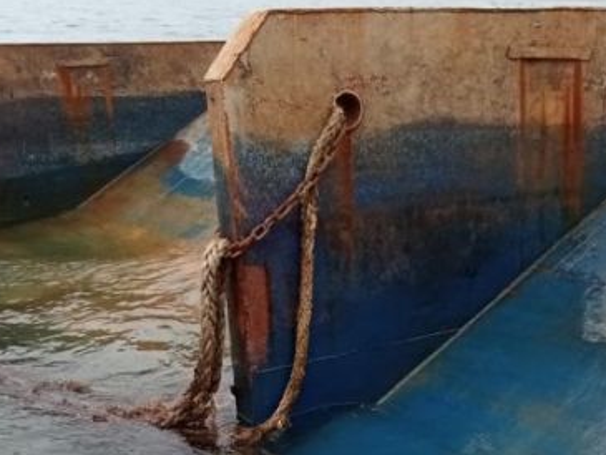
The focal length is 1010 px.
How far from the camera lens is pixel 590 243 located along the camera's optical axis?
544 cm

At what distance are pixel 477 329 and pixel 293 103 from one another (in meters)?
1.58

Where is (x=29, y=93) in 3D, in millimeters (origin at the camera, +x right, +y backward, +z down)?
(-2649, -9901, -1295)

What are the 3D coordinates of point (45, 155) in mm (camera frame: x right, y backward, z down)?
(-2536, -10080, -713)

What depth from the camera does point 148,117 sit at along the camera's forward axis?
10454mm

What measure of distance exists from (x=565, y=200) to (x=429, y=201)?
88cm

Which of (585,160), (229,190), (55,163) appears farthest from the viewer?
(55,163)

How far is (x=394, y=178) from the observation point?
512 centimetres

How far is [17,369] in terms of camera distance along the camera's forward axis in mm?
6485

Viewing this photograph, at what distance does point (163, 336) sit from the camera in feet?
23.2

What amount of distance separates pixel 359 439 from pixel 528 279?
4.45ft

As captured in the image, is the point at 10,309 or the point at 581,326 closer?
the point at 581,326

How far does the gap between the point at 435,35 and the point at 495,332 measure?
1566 millimetres

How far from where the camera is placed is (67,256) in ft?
30.1

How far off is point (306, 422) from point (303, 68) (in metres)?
1.73

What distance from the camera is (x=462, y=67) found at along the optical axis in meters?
5.14

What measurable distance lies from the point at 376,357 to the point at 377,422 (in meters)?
0.35

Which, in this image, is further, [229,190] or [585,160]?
[585,160]

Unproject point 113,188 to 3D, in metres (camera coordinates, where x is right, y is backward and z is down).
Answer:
(-1.93, -10.38, -0.40)

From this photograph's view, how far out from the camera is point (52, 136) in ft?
33.0

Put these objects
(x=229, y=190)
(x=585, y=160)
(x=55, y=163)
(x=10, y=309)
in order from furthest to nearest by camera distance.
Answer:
(x=55, y=163) → (x=10, y=309) → (x=585, y=160) → (x=229, y=190)

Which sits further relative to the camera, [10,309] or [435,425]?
[10,309]

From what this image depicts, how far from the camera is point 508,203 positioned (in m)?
5.39
